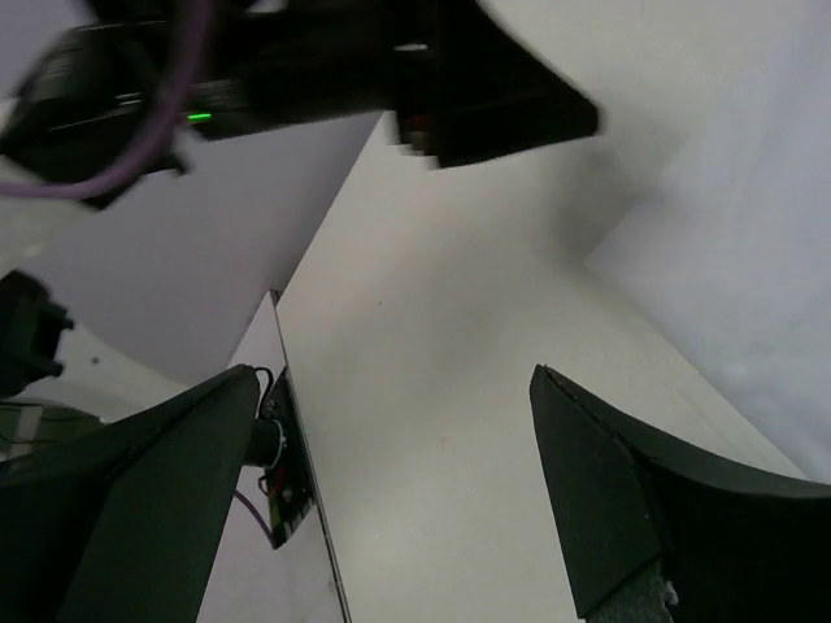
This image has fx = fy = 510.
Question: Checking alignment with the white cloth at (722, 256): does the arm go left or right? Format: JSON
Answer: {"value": "right"}

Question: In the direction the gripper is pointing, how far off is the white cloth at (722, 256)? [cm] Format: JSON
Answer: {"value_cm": 13}

